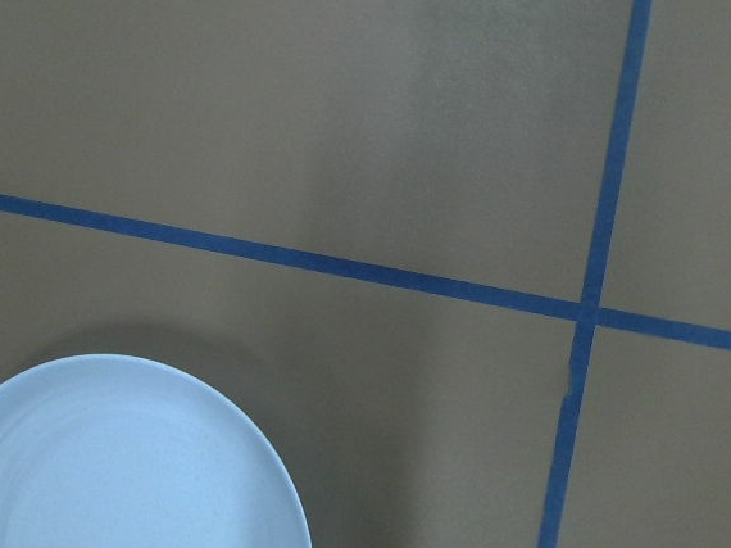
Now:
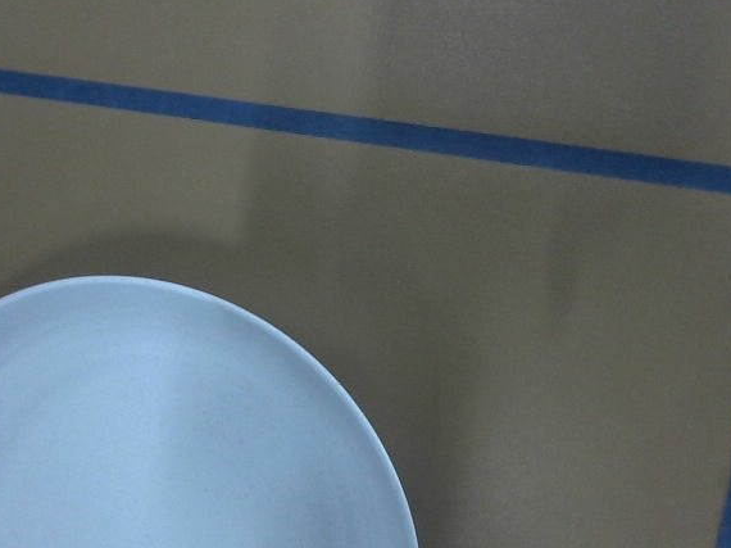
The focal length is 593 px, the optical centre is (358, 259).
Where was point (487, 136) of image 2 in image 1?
[379, 268]
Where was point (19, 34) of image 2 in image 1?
[61, 179]
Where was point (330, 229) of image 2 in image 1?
[269, 326]
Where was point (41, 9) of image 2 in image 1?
[78, 163]
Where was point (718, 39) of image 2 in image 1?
[532, 211]
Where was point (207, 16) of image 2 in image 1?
[193, 175]
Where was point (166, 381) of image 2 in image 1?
[145, 432]
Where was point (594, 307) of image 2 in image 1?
[449, 389]
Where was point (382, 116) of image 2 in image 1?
[309, 250]
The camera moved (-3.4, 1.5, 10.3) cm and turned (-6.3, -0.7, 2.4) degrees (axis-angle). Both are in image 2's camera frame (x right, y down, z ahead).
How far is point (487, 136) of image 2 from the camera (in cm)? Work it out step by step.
Match in image 1: (379, 268)
Lens distortion: small
With the camera's turn undone = (379, 268) rotated by (6.3, 0.7, -2.4) degrees = (385, 202)
Parallax in x = 385 - 487 = -102 px
Pixels from centre = 385 - 358 = 27 px
Depth = (focal length · move right - pixels from centre · move ahead) / parallax = (593 · (-3.4) - 27 · 10.3) / (-102) = (-2016.2 - 278.1) / (-102) = -2294.3 / (-102) = 22.5 cm
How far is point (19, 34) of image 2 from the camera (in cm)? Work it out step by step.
Match in image 1: (61, 179)
Lens distortion: small
With the camera's turn undone = (61, 179) rotated by (6.3, 0.7, -2.4) degrees = (60, 125)
Parallax in y = 125 - 34 = 91 px
Pixels from centre = 125 - 259 = -134 px
Depth = (focal length · move down - pixels from centre · move ahead) / parallax = (593 · 1.5 - (-134) · 10.3) / 91 = (889.5 - (-1380.2)) / 91 = 2269.7 / 91 = 24.9 cm
